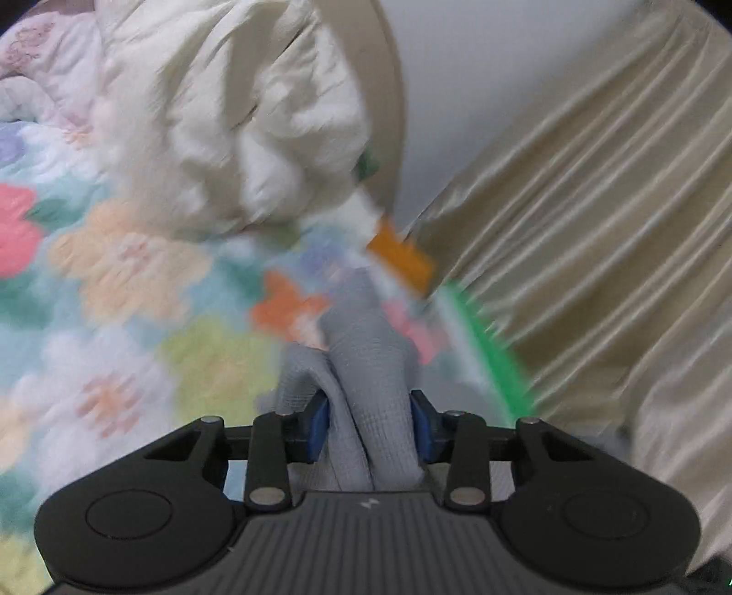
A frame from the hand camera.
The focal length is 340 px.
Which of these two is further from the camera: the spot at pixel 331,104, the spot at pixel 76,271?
The spot at pixel 331,104.
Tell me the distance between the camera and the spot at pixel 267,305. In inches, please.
9.9 in.
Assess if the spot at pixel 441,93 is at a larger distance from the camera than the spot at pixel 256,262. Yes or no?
Yes.
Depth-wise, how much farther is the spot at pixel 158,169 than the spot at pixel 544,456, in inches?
5.2 in.
